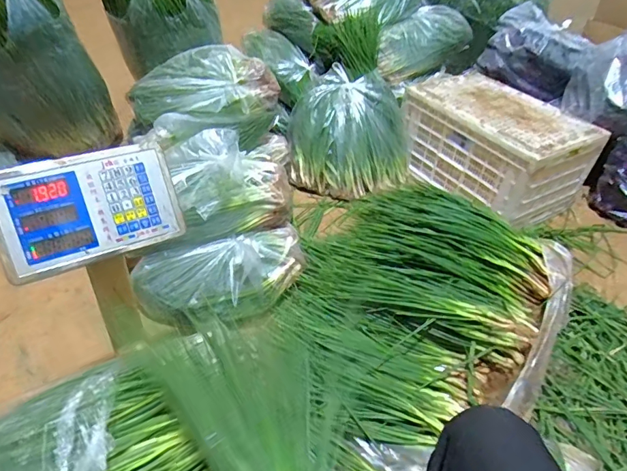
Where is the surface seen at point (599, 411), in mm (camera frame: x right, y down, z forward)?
(579, 356, 902)

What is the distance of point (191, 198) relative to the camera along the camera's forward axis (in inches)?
39.92

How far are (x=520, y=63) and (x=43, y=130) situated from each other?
1.657 meters

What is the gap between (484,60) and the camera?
1726 mm

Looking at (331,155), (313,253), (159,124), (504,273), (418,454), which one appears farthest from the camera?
(331,155)

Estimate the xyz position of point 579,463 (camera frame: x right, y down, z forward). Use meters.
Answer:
(0.497, 0.427, 0.832)

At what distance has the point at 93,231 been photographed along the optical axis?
1.986ft

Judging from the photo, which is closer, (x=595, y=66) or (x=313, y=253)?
(x=313, y=253)

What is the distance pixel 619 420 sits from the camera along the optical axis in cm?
88.4

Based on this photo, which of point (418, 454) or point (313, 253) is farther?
point (313, 253)

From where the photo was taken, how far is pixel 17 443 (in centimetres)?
48.6

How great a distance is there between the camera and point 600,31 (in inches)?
86.38

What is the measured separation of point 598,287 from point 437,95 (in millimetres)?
757

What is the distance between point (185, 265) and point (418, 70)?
3.699 ft

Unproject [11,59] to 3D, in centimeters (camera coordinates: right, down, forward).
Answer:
(-81.9, -47.6, 116.6)

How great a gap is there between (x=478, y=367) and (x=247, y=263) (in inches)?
22.14

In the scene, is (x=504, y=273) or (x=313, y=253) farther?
(x=313, y=253)

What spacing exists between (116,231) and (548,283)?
887 mm

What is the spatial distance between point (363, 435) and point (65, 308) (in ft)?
2.521

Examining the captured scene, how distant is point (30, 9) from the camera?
1.139 m

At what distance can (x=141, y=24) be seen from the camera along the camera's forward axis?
1.491 meters

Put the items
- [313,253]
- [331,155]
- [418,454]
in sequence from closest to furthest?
[418,454] < [313,253] < [331,155]

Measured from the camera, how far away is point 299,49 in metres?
1.689
